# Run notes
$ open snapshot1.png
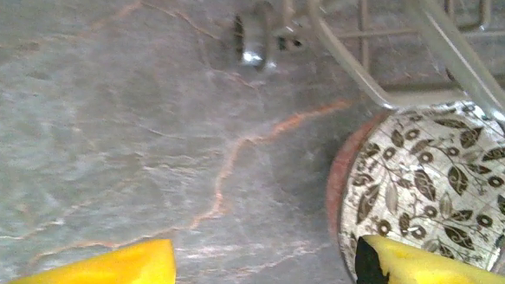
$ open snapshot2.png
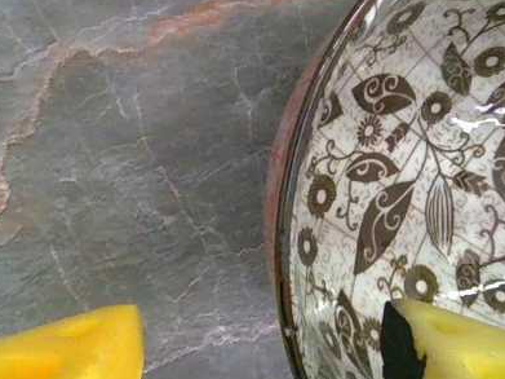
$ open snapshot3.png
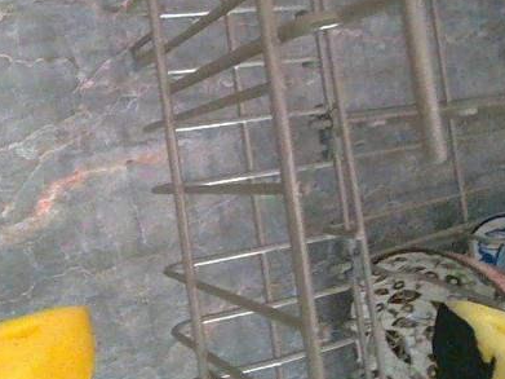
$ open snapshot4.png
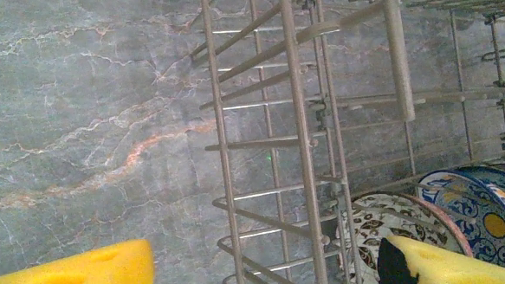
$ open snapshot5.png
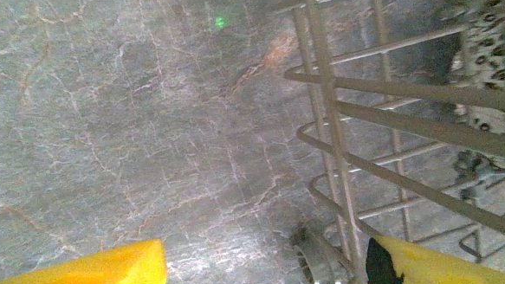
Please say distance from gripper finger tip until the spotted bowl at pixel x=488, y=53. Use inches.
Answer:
Right now, the spotted bowl at pixel x=488, y=53 is 7.7 in from the gripper tips.
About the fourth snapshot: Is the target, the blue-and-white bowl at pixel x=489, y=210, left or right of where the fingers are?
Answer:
To grasp the blue-and-white bowl at pixel x=489, y=210, the jaws have to slide right.
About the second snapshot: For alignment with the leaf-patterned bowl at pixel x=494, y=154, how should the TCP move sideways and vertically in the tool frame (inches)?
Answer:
In the wrist camera view, aligning the jaws with the leaf-patterned bowl at pixel x=494, y=154 takes a move of 2.5 in right and 0.3 in up.
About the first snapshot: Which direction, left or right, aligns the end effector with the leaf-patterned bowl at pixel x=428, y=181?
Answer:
Horizontally, the leaf-patterned bowl at pixel x=428, y=181 is offset from the gripper to the right.
